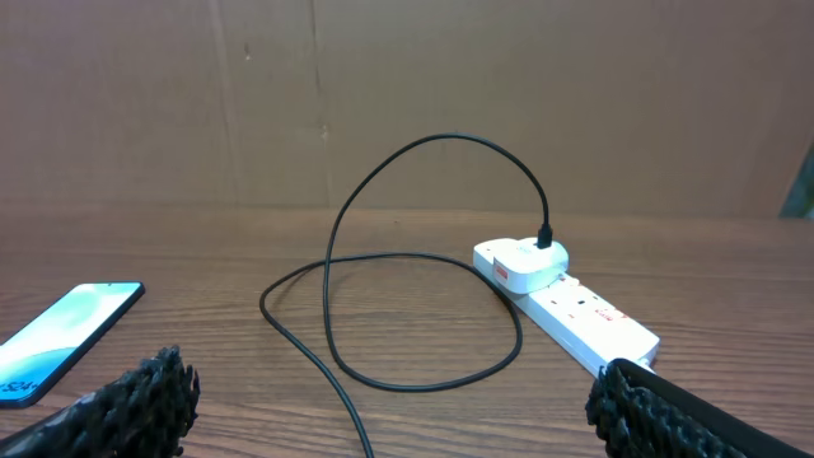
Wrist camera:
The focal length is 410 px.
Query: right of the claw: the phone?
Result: no
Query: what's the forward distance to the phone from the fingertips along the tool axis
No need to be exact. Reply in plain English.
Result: Along the gripper's pointing direction, the phone lies ahead of the fingertips by 205 mm.
